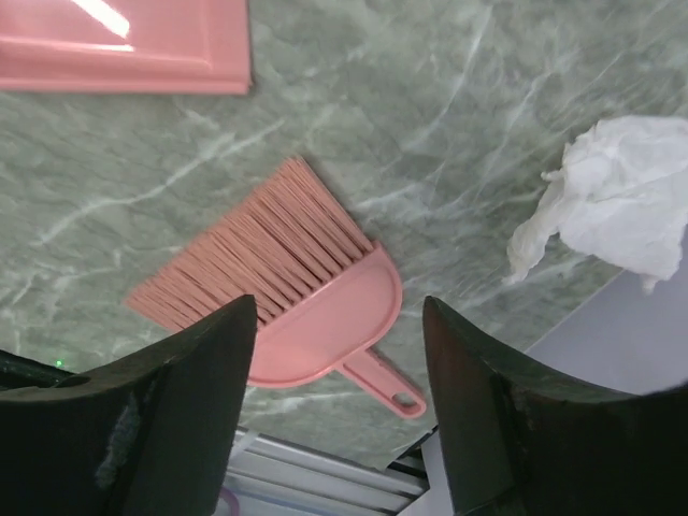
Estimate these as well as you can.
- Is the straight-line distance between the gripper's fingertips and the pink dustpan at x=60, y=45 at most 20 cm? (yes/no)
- yes
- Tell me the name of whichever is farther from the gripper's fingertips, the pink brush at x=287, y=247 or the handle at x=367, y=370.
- the handle
